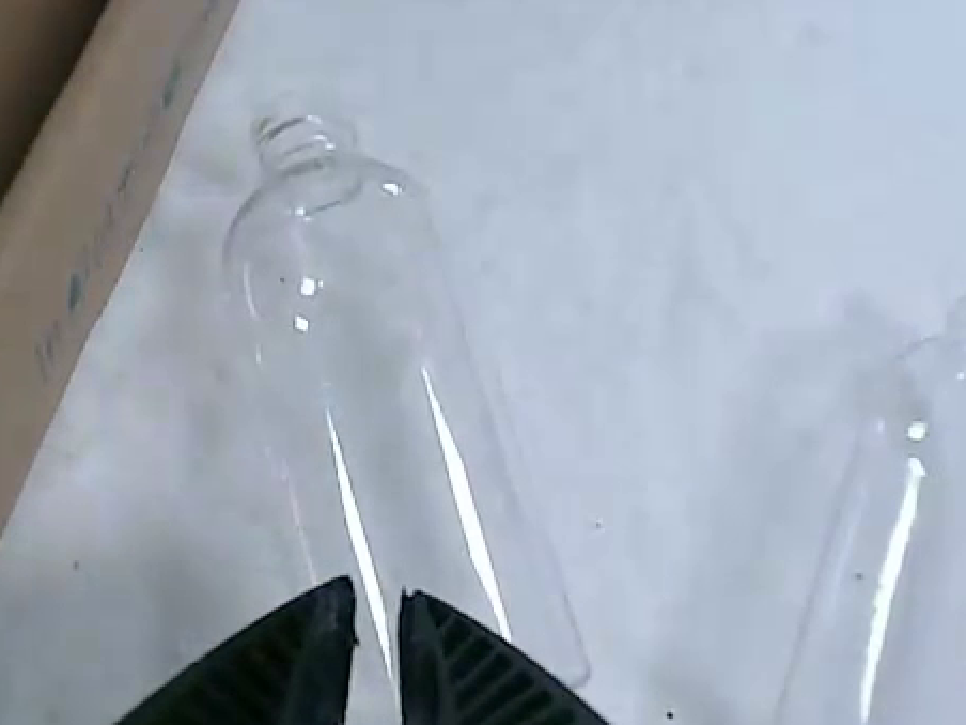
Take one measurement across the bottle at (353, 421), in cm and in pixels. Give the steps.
Physical span ≈ 4.5 cm
Opposite edges: (270, 447), (478, 383)
Span in pixels = √((478 − 270)² + (447 − 383)²) = 218 px
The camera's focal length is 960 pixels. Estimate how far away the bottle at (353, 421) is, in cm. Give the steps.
Distance = focal length × physical span / span in pixels = 960 × 4.5 / 218 = 19.8 cm
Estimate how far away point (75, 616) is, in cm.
16.5
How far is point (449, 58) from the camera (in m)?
0.225
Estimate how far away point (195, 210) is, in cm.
19.6
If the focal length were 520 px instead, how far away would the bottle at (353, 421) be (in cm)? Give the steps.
Distance = focal length × physical span / span in pixels = 520 × 4.5 / 218 = 10.7 cm
